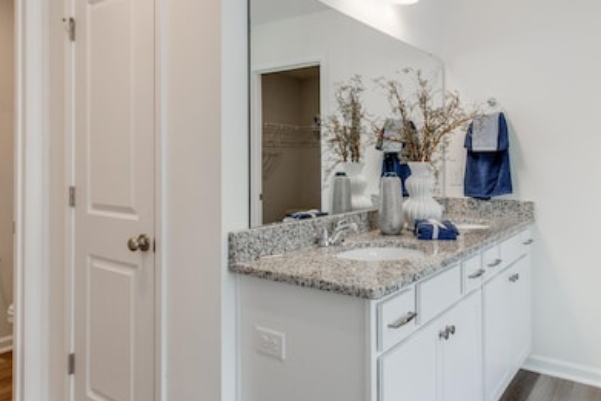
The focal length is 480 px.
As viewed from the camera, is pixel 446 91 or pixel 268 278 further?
pixel 446 91

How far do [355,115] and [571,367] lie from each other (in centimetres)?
193

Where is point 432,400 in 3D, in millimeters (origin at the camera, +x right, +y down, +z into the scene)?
(465, 691, 1670)

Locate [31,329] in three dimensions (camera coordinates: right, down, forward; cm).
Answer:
(-120, 57, 232)

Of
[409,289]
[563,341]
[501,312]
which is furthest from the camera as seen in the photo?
[563,341]

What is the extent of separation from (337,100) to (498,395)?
5.35 feet

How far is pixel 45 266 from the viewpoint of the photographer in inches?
91.8

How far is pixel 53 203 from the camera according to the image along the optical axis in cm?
230

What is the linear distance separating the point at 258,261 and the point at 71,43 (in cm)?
134

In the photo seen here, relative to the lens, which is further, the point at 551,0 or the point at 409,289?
the point at 551,0

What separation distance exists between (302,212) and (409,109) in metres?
1.07

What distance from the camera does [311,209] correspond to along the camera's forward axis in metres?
2.06

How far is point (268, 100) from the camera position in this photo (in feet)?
5.94

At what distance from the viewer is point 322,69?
2082mm

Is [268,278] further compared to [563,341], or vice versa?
[563,341]

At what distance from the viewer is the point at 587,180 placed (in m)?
2.55

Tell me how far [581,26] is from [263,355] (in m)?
2.44

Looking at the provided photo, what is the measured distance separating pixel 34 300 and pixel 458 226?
7.00 feet

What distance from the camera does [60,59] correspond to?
2218 millimetres

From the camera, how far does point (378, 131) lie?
2.42 metres

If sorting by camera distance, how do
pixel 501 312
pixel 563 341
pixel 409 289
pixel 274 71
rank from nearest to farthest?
pixel 409 289 < pixel 274 71 < pixel 501 312 < pixel 563 341

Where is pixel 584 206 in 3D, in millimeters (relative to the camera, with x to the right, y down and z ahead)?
(1618, 35, 2572)

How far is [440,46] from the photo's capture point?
9.90 feet
